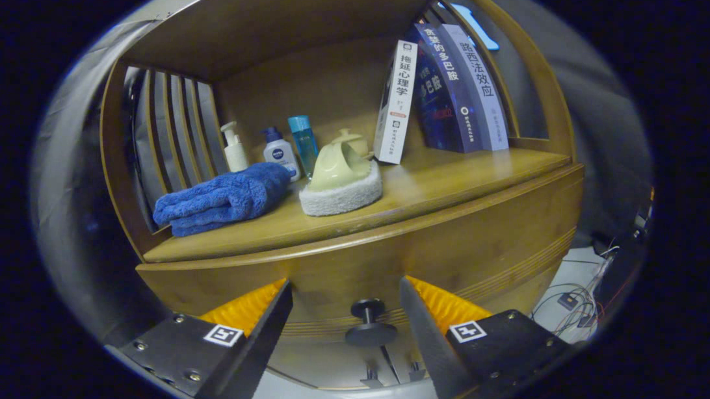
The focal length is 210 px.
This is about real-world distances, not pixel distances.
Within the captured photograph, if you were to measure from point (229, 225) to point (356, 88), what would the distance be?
1.399ft

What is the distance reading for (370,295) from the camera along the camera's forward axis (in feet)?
0.474

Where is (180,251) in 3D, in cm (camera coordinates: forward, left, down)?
(15.5, 17.5, 6.0)

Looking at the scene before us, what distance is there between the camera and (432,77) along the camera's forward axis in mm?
277

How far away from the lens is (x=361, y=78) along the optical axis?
1.402ft

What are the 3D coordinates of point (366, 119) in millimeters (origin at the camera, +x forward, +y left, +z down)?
(459, -27, -210)

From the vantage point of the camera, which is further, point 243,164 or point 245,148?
point 245,148

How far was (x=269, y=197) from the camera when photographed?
8.83 inches

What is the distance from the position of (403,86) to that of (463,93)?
0.092m

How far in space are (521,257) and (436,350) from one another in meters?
0.149

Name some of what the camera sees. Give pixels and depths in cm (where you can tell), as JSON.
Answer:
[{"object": "folded blue towel", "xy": [222, 198], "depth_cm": 19.5}, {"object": "dark round knob", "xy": [370, 323]}, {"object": "countertop", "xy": [447, 177], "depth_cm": 19.1}]

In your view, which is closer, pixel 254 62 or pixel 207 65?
pixel 207 65

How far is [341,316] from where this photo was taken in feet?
0.487

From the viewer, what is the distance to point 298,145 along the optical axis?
389mm

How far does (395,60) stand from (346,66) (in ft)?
0.673

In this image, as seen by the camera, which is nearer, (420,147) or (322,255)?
(322,255)

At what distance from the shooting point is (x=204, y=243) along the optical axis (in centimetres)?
16.7

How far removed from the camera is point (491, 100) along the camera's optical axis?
225mm
